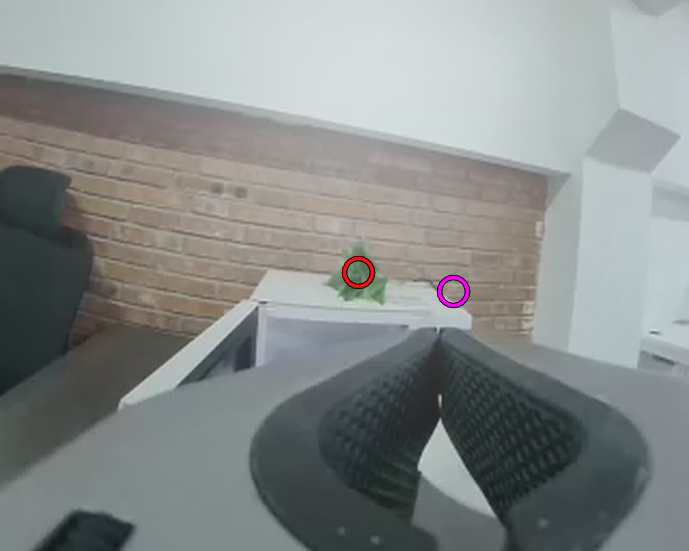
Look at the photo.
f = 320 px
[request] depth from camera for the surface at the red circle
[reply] Depth: 69.8 cm.
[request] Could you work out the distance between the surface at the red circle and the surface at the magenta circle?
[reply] The distance is about 48.7 cm.
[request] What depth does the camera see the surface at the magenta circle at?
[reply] Depth: 105.4 cm.
